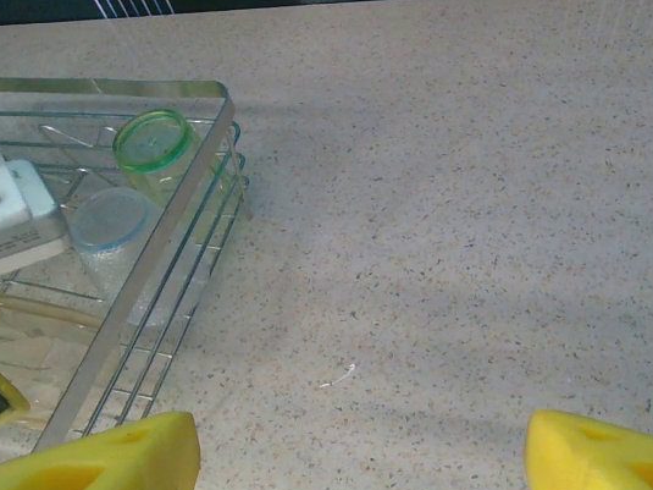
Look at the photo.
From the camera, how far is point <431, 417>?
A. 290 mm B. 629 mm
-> A
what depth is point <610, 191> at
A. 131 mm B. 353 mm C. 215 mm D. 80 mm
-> B
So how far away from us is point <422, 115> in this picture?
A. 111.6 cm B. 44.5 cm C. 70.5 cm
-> B
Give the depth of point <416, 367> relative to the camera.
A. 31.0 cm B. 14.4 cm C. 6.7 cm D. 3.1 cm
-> A
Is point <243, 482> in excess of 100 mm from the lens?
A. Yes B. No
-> A
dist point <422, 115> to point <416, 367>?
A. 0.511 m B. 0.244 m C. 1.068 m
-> B
